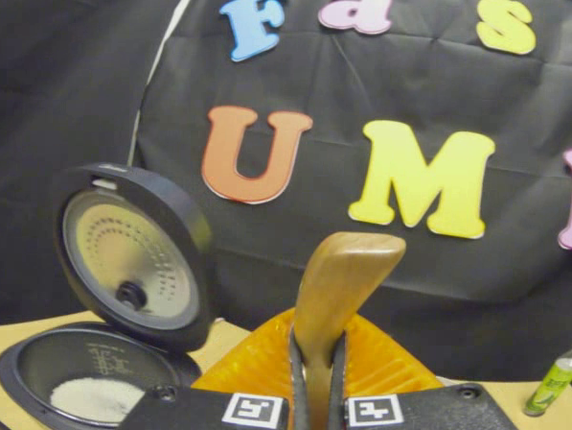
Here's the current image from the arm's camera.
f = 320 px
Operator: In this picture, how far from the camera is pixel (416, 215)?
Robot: The distance from the camera to pixel (416, 215) comes out to 69.2 cm.
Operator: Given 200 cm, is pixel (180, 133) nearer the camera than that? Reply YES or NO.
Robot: YES
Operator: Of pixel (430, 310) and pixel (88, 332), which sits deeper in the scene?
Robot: Comparing how far pixel (430, 310) and pixel (88, 332) are from the camera, the farther is pixel (430, 310).
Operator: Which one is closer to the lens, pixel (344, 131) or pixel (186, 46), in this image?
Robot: Pixel (344, 131) and pixel (186, 46) differ in depth, and the closer of them is pixel (344, 131).
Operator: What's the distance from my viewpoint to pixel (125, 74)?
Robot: From the viewpoint of this photo, pixel (125, 74) is 80.4 cm away.
